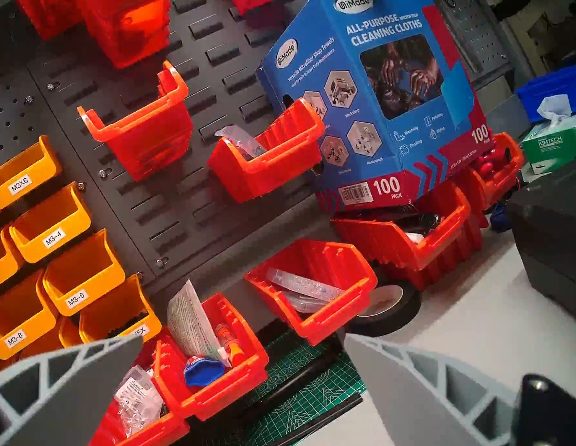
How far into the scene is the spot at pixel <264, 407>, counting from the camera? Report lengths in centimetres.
Looks like 38.4 centimetres.

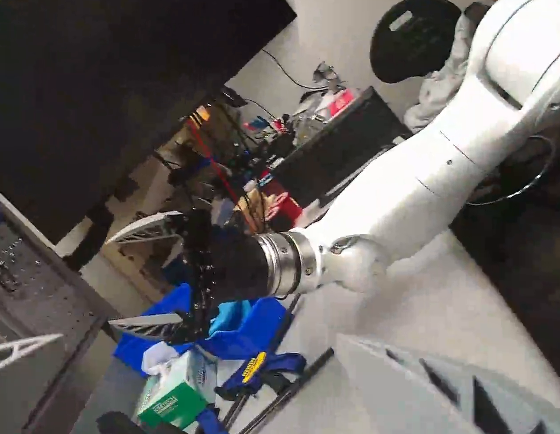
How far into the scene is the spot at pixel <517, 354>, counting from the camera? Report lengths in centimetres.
Looks like 41.9 centimetres.

